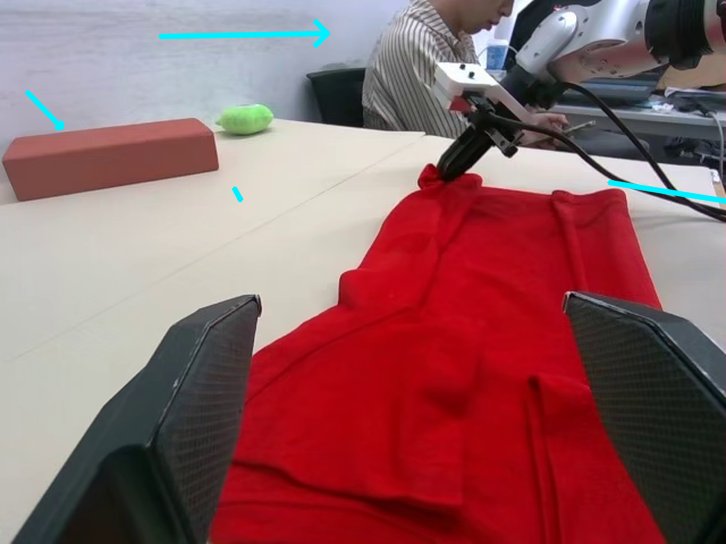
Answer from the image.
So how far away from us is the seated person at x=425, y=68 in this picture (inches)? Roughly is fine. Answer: 38
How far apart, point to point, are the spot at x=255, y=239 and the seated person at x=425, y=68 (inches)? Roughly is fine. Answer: 29
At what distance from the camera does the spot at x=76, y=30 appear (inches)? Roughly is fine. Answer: 23
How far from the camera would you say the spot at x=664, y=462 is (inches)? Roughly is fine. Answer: 3
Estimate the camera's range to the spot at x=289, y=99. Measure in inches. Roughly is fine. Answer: 36
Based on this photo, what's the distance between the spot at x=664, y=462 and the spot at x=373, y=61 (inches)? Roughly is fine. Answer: 43
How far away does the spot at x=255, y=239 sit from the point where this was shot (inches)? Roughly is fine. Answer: 17
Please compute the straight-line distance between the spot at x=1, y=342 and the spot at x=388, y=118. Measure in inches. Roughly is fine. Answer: 35
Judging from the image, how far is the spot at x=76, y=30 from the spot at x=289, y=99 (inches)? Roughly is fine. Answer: 16
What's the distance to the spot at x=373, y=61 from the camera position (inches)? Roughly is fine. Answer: 41
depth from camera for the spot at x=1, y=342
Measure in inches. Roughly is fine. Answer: 11
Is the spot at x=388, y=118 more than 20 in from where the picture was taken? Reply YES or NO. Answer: YES
